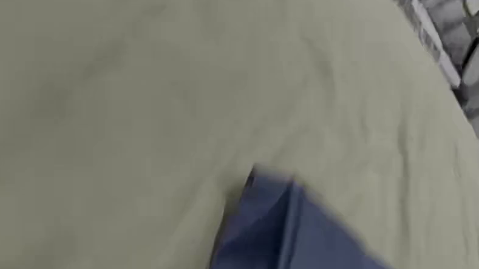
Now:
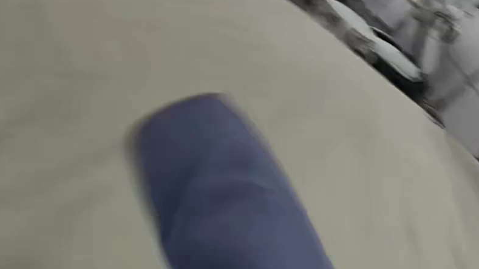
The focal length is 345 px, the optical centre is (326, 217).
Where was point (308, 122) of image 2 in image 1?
[433, 148]
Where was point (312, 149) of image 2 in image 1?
[437, 175]
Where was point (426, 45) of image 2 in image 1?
[472, 57]
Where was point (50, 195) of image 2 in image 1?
[339, 201]
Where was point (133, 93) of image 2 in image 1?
[358, 103]
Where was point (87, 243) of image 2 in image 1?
[365, 249]
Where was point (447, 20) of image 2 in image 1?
out of view
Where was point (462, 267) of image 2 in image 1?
out of view
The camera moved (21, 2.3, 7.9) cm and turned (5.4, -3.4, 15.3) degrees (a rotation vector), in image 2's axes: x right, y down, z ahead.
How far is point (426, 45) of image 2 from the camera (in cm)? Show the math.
In image 1: (472, 57)
Lens distortion: too large to triangulate
Depth by eye ~ 243.8 cm
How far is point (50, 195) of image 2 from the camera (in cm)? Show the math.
In image 1: (339, 201)
Lens distortion: too large to triangulate
Depth by eye ~ 18.3 cm
